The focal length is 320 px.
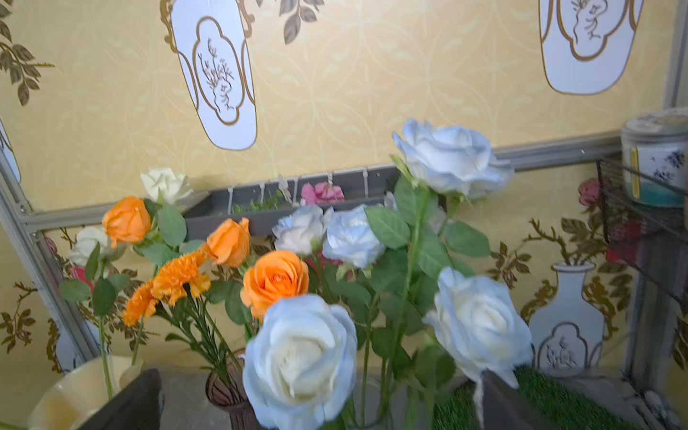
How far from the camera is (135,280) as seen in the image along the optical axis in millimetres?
722

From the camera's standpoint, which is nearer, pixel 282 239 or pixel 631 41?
pixel 282 239

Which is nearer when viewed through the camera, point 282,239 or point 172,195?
point 282,239

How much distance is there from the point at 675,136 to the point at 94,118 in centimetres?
87.4

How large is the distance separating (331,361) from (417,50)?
45.1 cm

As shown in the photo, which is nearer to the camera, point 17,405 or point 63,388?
point 63,388

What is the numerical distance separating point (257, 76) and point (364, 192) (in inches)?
10.14

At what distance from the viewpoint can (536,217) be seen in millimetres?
577

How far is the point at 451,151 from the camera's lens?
263 millimetres

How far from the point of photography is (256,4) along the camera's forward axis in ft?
1.604

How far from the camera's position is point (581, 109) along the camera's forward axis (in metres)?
0.512

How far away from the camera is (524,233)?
0.590 m

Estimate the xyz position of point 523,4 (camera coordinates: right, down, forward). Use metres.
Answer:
(0.248, -0.277, 0.471)

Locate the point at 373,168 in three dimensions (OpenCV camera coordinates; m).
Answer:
(0.048, -0.073, 0.547)

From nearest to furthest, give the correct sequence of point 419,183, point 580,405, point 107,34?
point 419,183, point 107,34, point 580,405

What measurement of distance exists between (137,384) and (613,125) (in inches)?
25.43

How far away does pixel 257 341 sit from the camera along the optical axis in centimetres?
22.2

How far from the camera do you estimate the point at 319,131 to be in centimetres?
55.9

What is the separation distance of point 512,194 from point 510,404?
551 millimetres

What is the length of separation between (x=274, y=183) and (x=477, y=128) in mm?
344

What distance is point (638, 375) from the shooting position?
2.042 feet

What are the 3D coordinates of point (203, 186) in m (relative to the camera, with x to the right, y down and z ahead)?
(-0.278, -0.052, 0.610)

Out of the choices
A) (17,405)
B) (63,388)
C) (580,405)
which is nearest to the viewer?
(63,388)
